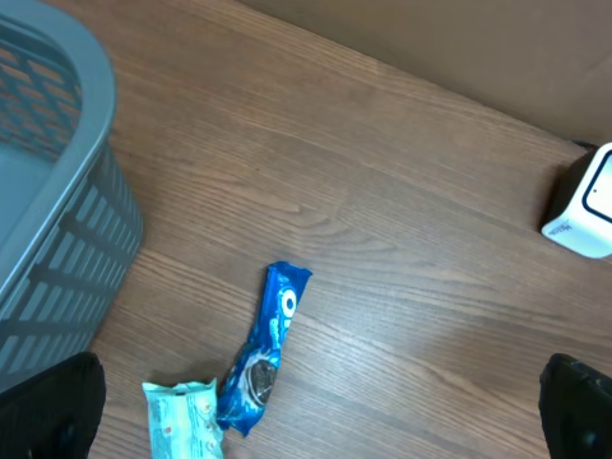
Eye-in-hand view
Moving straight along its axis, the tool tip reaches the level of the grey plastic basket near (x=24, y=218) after 12.5 centimeters.
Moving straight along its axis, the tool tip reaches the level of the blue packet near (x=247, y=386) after 24.3 centimeters.
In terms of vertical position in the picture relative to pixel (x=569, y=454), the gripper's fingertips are further up.
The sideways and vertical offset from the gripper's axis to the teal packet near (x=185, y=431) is 13.1 centimeters to the left and 28.6 centimeters down.
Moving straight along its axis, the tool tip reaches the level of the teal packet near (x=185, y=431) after 20.8 centimeters.
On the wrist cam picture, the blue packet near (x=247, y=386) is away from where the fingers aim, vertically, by 26.2 centimeters down.
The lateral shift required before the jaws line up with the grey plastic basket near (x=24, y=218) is 15.4 centimeters to the left.
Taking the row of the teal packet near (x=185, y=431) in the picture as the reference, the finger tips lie above it.
